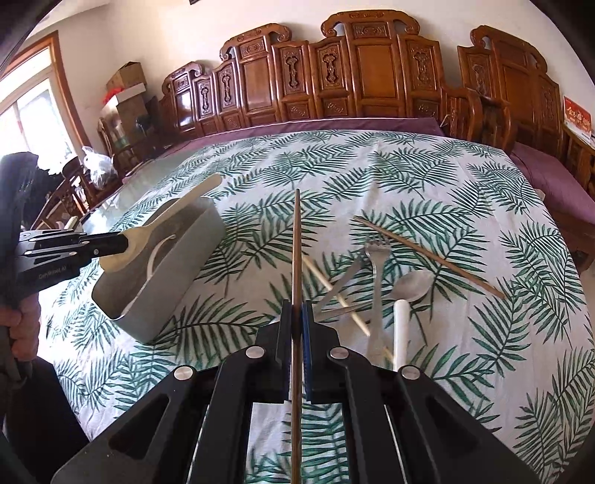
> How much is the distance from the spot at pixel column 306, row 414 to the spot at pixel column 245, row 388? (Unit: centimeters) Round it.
12 centimeters
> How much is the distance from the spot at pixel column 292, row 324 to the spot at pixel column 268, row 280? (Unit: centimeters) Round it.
14 centimeters
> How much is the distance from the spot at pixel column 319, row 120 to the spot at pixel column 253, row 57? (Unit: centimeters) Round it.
64 centimeters
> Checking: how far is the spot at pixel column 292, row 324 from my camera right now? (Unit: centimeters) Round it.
11 centimeters
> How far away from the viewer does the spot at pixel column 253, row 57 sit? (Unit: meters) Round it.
1.01 meters
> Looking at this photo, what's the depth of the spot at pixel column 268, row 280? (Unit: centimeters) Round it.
25 centimeters
